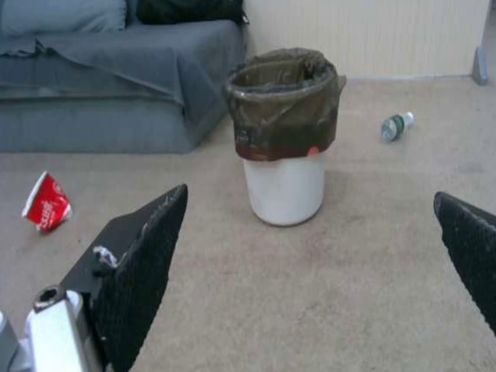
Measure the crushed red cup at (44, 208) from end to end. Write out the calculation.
Actual size ~ 11.7 cm
Edge pixels: (33, 223), (61, 188)
Size in pixels = sqrt((61 - 33)**2 + (223 - 188)**2) = 45 px
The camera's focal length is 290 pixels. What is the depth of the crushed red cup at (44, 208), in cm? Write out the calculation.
Depth = focal length * actual size / size in pixels = 290 * 11.7 / 45 = 75.4 cm
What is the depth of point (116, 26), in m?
1.347
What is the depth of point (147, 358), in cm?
47.0
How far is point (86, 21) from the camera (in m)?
1.307
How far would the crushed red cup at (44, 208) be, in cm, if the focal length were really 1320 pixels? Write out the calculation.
Depth = focal length * actual size / size in pixels = 1320 * 11.7 / 45 = 343.2 cm
